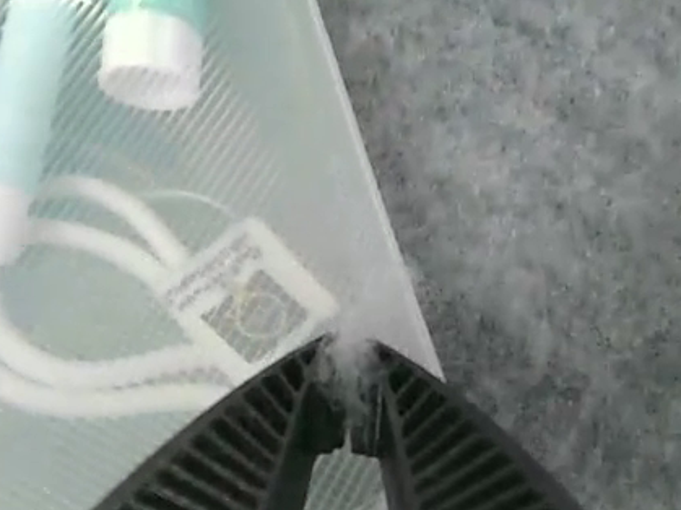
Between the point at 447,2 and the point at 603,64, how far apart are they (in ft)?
0.147

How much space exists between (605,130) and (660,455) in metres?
0.082

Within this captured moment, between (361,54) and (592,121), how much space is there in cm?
6.2

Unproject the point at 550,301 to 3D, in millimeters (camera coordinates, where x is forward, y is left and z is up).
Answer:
(176, -51, -11)

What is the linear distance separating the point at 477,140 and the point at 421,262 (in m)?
0.036

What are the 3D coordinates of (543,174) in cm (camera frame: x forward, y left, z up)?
(18.2, -5.2, 2.0)

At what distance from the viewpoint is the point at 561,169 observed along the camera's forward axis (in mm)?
183

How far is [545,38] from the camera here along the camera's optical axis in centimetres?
19.1

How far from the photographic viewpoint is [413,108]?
0.185 metres

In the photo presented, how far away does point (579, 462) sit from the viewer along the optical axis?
16.8cm

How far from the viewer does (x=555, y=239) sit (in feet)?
0.587

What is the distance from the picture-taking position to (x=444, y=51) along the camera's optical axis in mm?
189

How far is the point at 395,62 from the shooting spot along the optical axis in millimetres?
187

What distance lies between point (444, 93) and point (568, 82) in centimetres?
3.4

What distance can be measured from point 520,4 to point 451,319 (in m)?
0.088

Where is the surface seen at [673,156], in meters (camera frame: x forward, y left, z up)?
(0.185, -0.087, 0.026)

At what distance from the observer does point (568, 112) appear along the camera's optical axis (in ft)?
0.612

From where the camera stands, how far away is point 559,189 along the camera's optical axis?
0.182 metres
